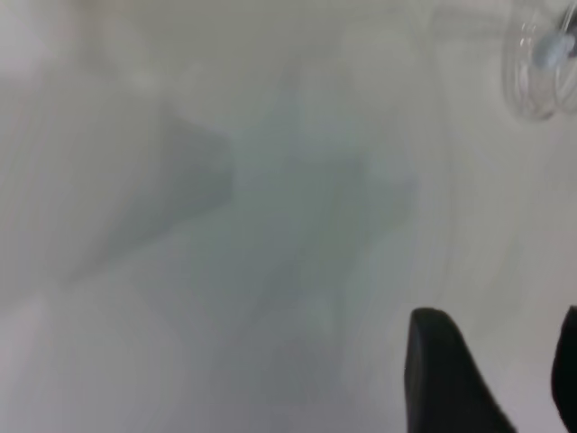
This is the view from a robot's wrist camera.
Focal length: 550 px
**Question:** Depth-wise, the spot at pixel column 113, row 70 or the spot at pixel column 434, row 197: which comes first?
**Answer:** spot at pixel column 113, row 70

**Question:** Depth-wise, the spot at pixel column 90, row 163 or the spot at pixel column 409, row 32: which comes first?
**Answer:** spot at pixel column 90, row 163

**Question:** Depth-wise, the spot at pixel column 22, row 262 or the spot at pixel column 318, row 317: which comes first?
**Answer:** spot at pixel column 22, row 262

**Question:** Quick one: depth of the spot at pixel column 228, row 89 (centimeters)?
**Answer:** 17.5

